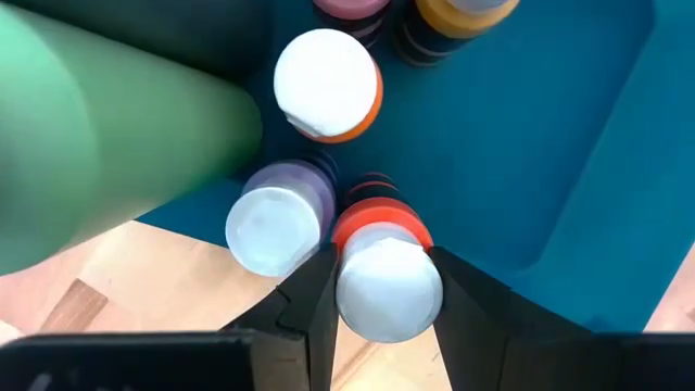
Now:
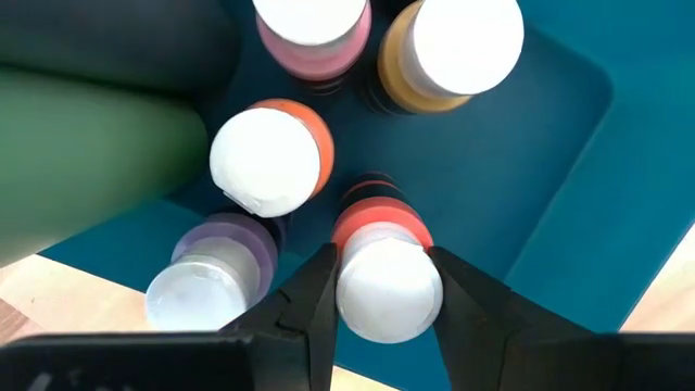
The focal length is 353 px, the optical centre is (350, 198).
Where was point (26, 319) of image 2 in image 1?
[106, 300]
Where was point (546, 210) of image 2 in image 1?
[597, 144]
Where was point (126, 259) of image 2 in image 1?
[197, 216]
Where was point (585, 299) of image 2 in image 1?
[652, 221]
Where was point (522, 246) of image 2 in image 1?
[575, 184]
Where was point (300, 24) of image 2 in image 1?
out of view
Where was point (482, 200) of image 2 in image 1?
[528, 141]
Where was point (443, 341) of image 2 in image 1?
on the gripper
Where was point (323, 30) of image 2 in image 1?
out of view
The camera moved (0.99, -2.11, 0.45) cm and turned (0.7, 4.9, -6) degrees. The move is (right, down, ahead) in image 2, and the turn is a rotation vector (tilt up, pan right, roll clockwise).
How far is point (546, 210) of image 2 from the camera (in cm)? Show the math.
Match in image 1: (597, 144)
Lens distortion: small
With the camera's turn undone = (597, 144) rotated by (-0.7, -4.9, 6) degrees = (558, 174)
Parallax in y = 174 - 210 = -36 px
Pixels from centre = 174 - 198 = -24 px
Depth = (focal length · move down - pixels from centre · move ahead) / parallax = (353 · (-2.11) - (-24) · 0.45) / (-36) = (-744.83 - (-10.8)) / (-36) = -734.03 / (-36) = 20.4 cm
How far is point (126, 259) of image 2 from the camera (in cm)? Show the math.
Match in image 1: (197, 216)
Lens distortion: small
With the camera's turn undone = (197, 216) rotated by (-0.7, -4.9, 6) degrees = (158, 203)
Parallax in y = 203 - 259 = -56 px
Pixels from centre = 203 - 198 = 5 px
Depth = (focal length · move down - pixels from centre · move ahead) / parallax = (353 · (-2.11) - 5 · 0.45) / (-56) = (-744.83 - 2.25) / (-56) = -747.08 / (-56) = 13.3 cm
